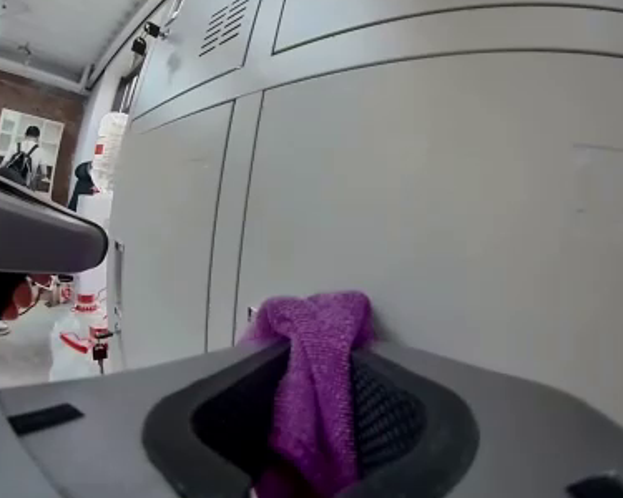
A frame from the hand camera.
In this picture, how far from the camera is the cloth located at (309, 400) in mm? Just the number.
87
how far is it the spot at pixel (534, 244) to the cloth located at (309, 400)
(Unit: mm) Just the number.
102
The spot at pixel (137, 146) is how far from the camera in mm? Just the number.
272
How far apart are the spot at pixel (384, 346) and the spot at pixel (371, 302) in real space, point to point in mm? Just the number.
23
How far off is the spot at pixel (489, 311) from whoever took this picture in mm? Just the number.
88
Which is closer: the spot at pixel (371, 302), the spot at pixel (532, 163)?
spot at pixel (532, 163)
What's the distance to the spot at pixel (407, 30) from the camera position in mm? Just the number.
95
How far does the camera sit from the spot at pixel (384, 346) in mm? Just the number.
98
